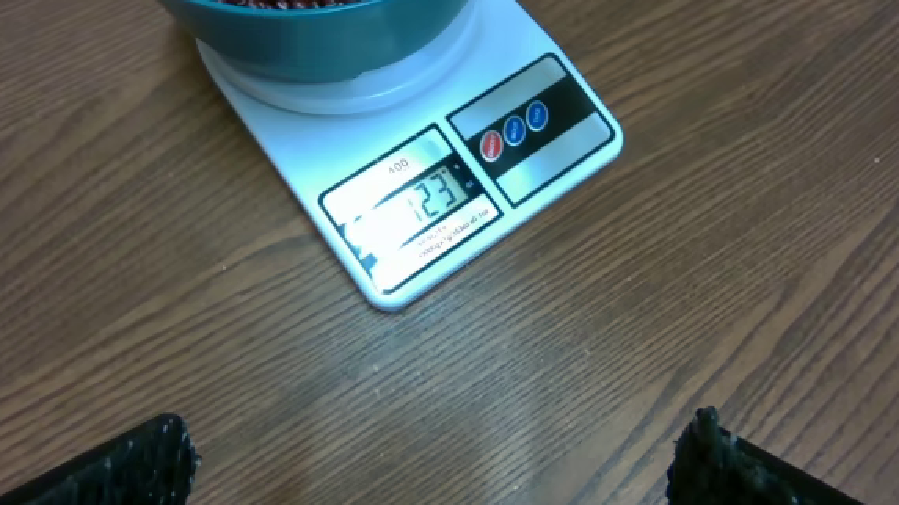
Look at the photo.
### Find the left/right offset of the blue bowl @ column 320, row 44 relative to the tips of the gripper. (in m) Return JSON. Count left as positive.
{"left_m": 0.044}

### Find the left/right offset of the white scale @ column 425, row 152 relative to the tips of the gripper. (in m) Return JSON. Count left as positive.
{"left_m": 0.008}

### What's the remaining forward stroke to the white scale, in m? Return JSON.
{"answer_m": 0.170}

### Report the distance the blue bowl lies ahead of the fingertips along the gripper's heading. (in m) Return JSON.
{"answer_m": 0.129}

